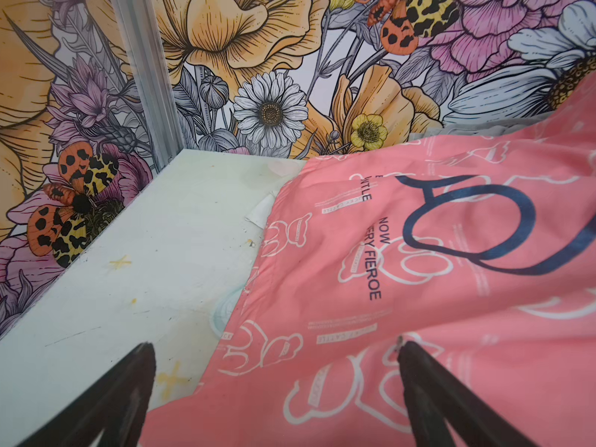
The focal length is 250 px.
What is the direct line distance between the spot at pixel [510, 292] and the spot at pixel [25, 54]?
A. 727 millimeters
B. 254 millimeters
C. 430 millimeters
C.

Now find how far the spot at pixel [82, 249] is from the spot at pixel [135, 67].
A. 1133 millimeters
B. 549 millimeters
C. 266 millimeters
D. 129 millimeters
C.

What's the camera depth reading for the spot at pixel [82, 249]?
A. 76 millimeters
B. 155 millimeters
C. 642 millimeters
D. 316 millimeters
D.

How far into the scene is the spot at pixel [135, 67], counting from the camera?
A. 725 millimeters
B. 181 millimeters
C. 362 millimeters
C.

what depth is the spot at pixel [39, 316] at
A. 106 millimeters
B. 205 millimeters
B.

